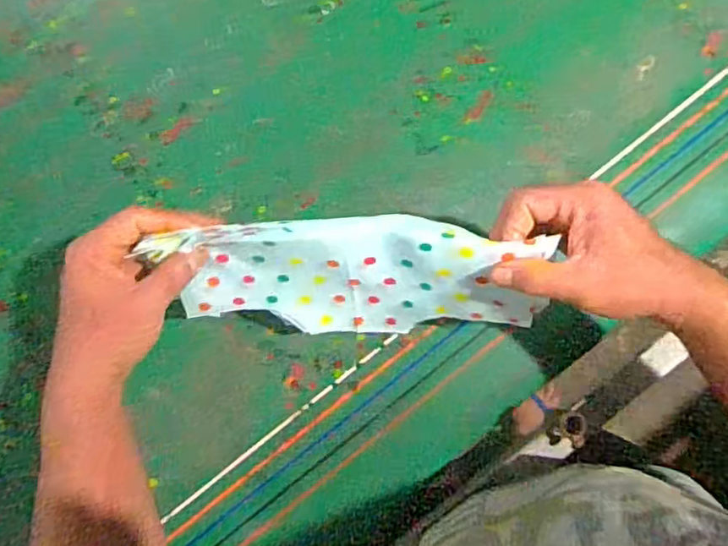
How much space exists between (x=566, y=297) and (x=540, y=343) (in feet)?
0.618

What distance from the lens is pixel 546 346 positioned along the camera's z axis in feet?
1.936

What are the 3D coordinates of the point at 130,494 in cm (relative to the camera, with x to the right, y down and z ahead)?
(-17.8, 17.0, 47.8)

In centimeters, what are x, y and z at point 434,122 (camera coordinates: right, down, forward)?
(7.3, -15.5, 64.7)

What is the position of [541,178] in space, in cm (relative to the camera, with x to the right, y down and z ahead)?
(17.5, -9.3, 61.5)

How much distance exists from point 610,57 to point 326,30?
0.977 ft

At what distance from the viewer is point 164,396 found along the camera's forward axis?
1.946ft

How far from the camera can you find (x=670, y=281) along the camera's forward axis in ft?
1.338

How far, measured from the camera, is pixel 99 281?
448 millimetres

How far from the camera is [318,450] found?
1.954 ft

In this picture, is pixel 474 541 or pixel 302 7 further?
pixel 302 7

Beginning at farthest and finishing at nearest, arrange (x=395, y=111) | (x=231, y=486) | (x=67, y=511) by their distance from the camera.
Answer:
(x=395, y=111) → (x=231, y=486) → (x=67, y=511)

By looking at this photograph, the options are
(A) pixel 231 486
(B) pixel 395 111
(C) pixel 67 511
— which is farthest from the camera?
(B) pixel 395 111

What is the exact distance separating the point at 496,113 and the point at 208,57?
1.020ft

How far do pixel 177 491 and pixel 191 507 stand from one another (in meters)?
0.024

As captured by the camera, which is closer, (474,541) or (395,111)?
(474,541)

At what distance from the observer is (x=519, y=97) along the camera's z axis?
0.640 m

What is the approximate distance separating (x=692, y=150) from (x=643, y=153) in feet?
0.147

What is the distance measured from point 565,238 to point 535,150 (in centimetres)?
22.2

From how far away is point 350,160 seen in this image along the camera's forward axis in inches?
25.32

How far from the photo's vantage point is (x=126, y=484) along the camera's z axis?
0.474 meters

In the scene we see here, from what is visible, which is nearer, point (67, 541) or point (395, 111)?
point (67, 541)

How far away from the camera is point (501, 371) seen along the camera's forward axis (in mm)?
600
